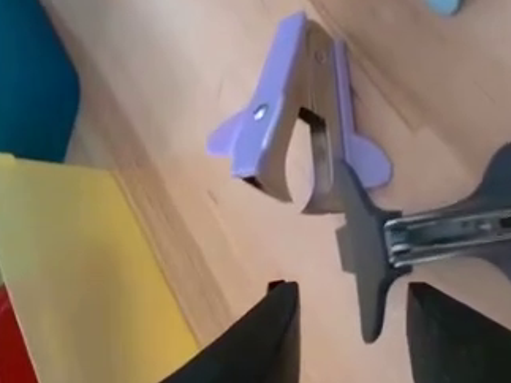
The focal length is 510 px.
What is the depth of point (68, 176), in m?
0.248
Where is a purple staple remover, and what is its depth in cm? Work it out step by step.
Pixel: (302, 89)
Opposite edges: (257, 87), (390, 170)
Span in pixels = sqrt((390 - 257)^2 + (170 - 87)^2) = 157 px
Actual span: about 4.4 cm
Distance = focal length * actual span / span in pixels = 510 * 4.4 / 157 = 14.3 cm
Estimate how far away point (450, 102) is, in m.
0.133
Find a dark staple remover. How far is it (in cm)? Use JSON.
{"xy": [500, 225], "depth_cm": 11.1}
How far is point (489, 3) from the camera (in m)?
0.123
